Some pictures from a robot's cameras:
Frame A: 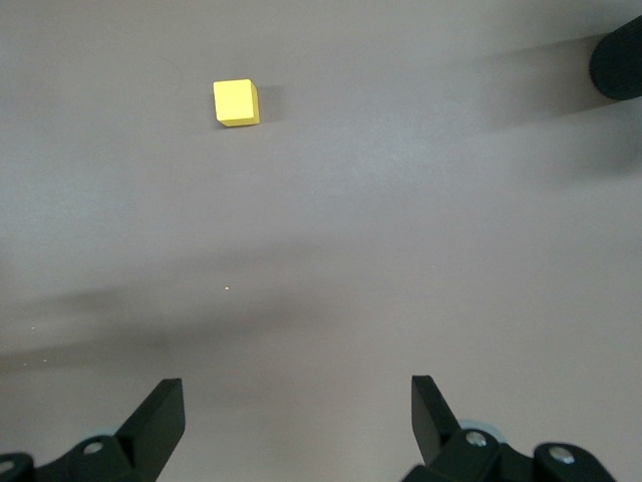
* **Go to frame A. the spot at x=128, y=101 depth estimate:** 558mm
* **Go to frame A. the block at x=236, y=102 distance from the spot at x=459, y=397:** 546mm
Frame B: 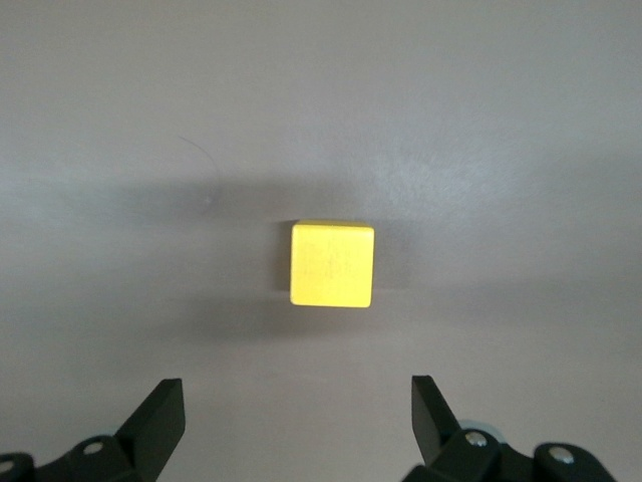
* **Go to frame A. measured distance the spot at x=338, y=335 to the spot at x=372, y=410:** 134mm
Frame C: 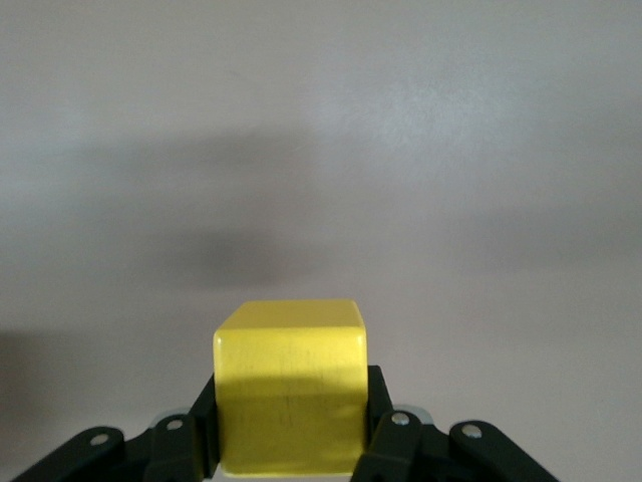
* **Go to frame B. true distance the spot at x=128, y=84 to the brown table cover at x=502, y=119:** 264mm
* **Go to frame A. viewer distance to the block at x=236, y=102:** 503mm
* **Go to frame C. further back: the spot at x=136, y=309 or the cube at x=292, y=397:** the spot at x=136, y=309
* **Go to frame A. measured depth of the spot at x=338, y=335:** 597mm
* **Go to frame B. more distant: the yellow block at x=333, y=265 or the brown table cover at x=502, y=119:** the brown table cover
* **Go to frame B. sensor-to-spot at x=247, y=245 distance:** 285mm
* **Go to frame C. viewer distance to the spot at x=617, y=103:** 329mm
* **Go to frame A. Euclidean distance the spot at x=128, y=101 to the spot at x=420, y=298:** 517mm
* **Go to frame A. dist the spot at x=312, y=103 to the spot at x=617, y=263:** 512mm
